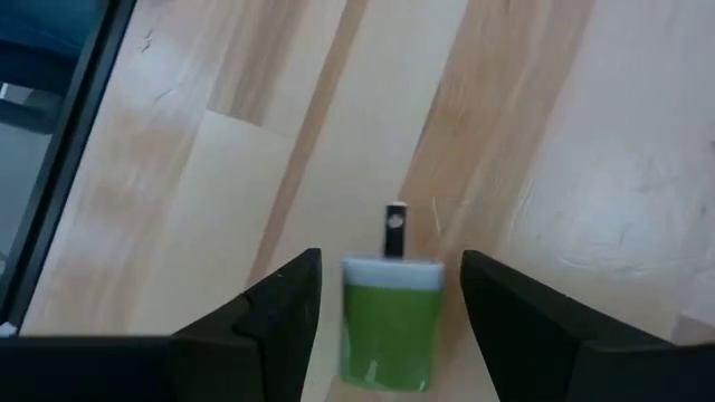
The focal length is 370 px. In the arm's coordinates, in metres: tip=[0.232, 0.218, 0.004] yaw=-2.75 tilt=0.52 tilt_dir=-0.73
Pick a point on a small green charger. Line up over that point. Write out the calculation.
Small green charger: at (389, 318)
Where the gripper would land: (391, 263)
Error right in the image: about 0.001 m
Error up in the image: about -0.013 m
Image right, in the arm's axes = (cos(yaw), sin(yaw)) = (cos(-2.75), sin(-2.75)) = (-0.924, -0.382)
Image up, in the arm's axes = (-sin(yaw), cos(yaw)) = (0.382, -0.924)
Move = error right * image right + error up * image up = 0.001 * (-0.924, -0.382) + (-0.013) * (0.382, -0.924) = (-0.006, 0.012) m
New position = tip + move = (0.232, 0.218) + (-0.006, 0.012) = (0.226, 0.230) m
Distance to move = sqrt((-0.006)^2 + 0.012^2) = 0.013 m
Already lined up (within 0.02 m)? 0.013 < 0.02, so yes
